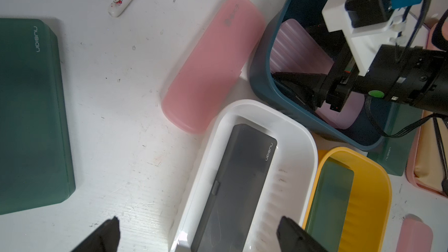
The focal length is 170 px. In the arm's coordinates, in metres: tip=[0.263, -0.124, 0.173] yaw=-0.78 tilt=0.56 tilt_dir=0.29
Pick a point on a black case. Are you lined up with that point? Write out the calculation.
Black case: at (235, 199)
Spot straight below the gripper: (167, 167)
Error right in the image: about 0.095 m
Error up in the image: about -0.043 m
Image right, in the arm's axes = (cos(yaw), sin(yaw)) = (cos(-0.78), sin(-0.78)) = (0.711, -0.703)
Image up, in the arm's axes = (-sin(yaw), cos(yaw)) = (0.703, 0.711)
Move = error right * image right + error up * image up = 0.095 * (0.711, -0.703) + (-0.043) * (0.703, 0.711) = (0.037, -0.097) m
New position = tip + move = (0.263, -0.124) + (0.037, -0.097) = (0.300, -0.221) m
Distance to move = sqrt(0.037^2 + (-0.097)^2) = 0.104 m
Lined up (within 0.02 m)? 0.104 >= 0.02, so no
